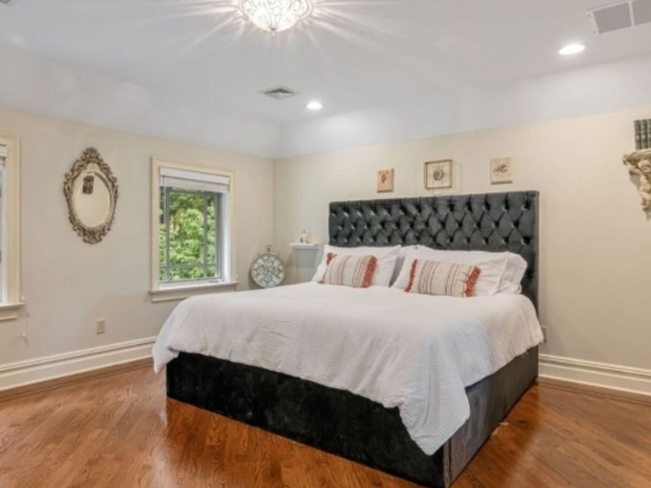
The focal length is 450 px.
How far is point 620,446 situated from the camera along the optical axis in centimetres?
266

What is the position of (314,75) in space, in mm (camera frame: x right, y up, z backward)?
(-103, 1402, -3723)

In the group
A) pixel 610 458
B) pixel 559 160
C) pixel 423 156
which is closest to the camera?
pixel 610 458

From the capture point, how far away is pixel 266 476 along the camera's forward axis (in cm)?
226

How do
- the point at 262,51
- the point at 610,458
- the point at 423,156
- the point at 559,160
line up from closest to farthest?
the point at 610,458, the point at 262,51, the point at 559,160, the point at 423,156

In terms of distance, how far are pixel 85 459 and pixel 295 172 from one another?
3.83m

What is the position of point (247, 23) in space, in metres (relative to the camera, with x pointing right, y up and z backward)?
(-0.50, 1.39, -2.78)

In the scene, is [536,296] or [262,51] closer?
[262,51]

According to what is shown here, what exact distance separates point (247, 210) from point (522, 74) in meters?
3.15

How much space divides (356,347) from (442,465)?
66 centimetres

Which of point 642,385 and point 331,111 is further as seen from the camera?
point 331,111

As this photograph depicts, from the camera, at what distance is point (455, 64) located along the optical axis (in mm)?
3518

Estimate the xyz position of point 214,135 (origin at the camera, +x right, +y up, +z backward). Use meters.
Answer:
(-1.20, 1.17, -4.77)

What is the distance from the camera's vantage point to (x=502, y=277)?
145 inches

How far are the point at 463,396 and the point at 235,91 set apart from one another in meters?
3.22

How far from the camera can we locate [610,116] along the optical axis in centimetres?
362

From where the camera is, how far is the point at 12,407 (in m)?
3.04

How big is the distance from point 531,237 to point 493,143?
3.00ft

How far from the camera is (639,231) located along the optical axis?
3527 millimetres

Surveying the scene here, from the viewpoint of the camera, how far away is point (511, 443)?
2.68 meters

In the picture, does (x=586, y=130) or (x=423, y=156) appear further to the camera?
(x=423, y=156)

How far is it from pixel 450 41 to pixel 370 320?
2.00 metres

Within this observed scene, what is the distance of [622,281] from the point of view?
142 inches
